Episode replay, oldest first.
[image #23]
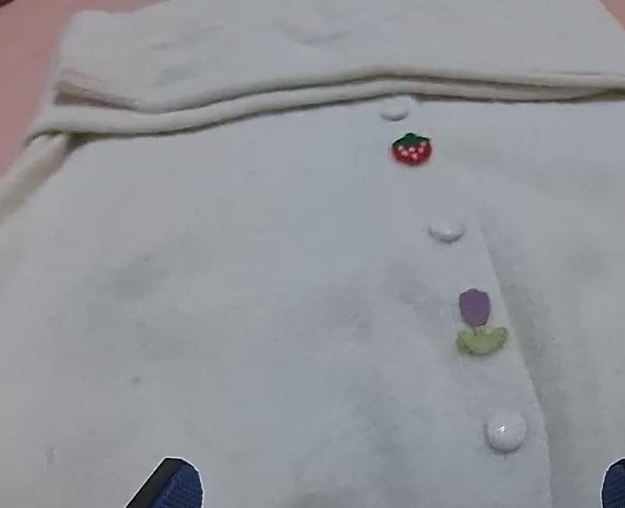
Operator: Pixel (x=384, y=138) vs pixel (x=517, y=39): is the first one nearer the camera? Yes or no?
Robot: Yes
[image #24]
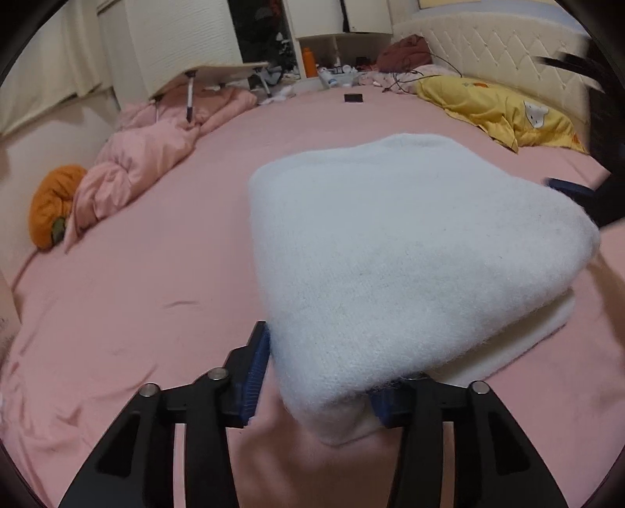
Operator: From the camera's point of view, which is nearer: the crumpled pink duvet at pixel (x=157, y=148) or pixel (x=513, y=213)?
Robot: Pretty sure it's pixel (x=513, y=213).
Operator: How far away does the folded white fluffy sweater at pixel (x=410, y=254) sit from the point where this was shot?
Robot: I'd estimate 9.9 cm.
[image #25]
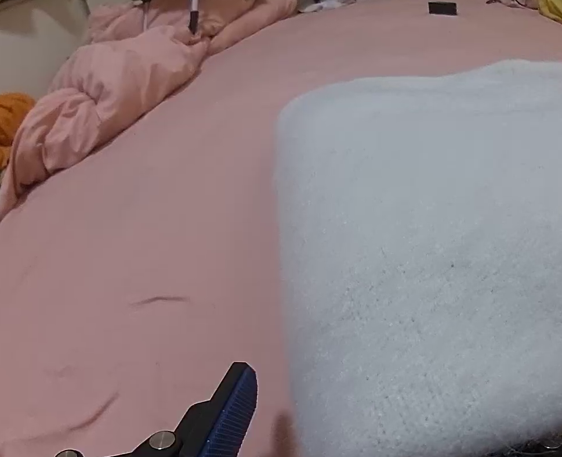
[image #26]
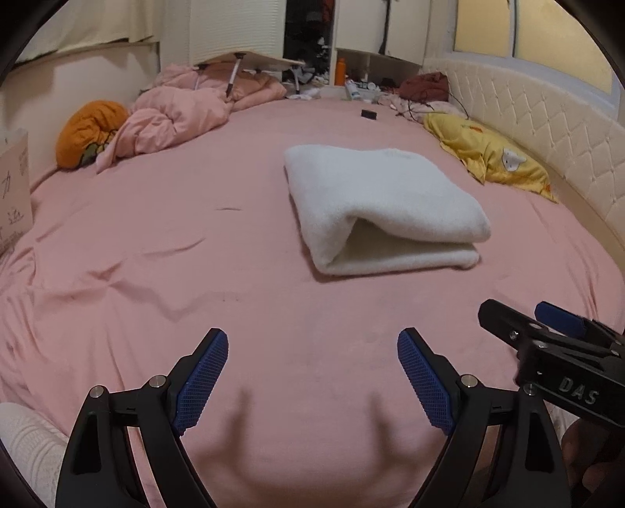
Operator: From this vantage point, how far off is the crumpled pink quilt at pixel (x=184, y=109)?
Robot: The depth is 52.8 cm.
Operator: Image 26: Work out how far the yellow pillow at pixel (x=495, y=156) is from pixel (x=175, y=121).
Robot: About 92.9 cm.
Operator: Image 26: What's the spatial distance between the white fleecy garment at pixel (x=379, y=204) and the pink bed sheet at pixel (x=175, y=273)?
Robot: Approximately 22.5 cm.
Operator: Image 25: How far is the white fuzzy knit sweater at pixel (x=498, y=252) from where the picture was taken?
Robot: Its depth is about 7.6 cm.
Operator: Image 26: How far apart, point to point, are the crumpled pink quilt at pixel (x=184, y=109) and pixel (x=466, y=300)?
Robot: That's roughly 80.6 cm.
